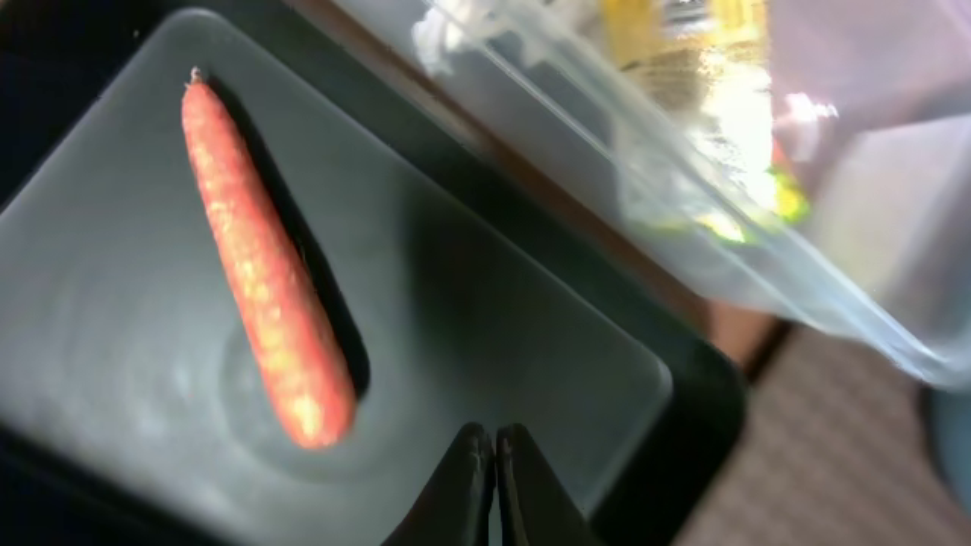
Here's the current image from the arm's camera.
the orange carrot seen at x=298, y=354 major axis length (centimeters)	13.8
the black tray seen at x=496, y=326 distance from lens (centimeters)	20.2
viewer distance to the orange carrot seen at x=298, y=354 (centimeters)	15.8
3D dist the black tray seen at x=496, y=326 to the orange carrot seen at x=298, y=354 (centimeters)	7.8
